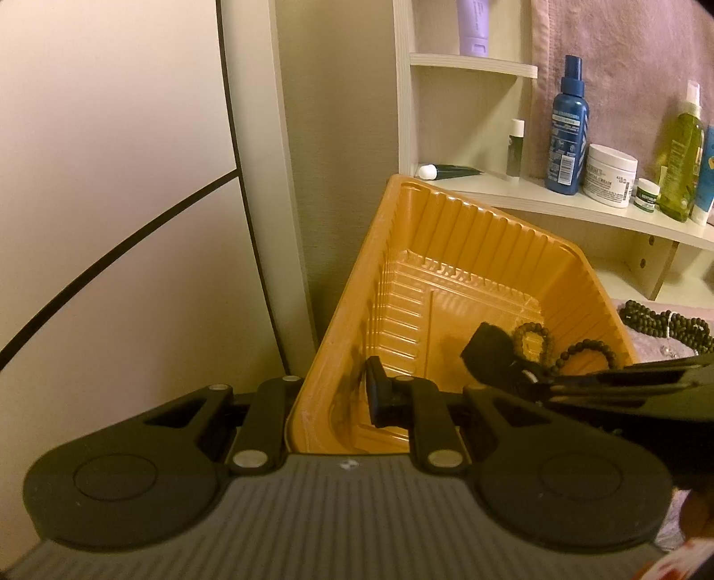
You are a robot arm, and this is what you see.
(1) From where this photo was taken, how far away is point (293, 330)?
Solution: Point (293, 330) sits about 56.5 cm away.
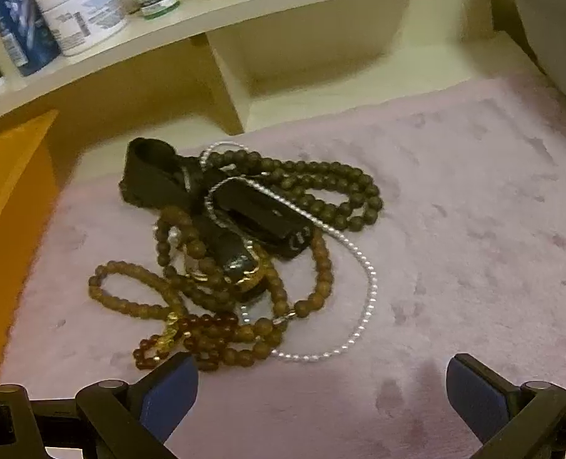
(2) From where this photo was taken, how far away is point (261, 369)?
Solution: Point (261, 369) sits about 20.2 cm away.
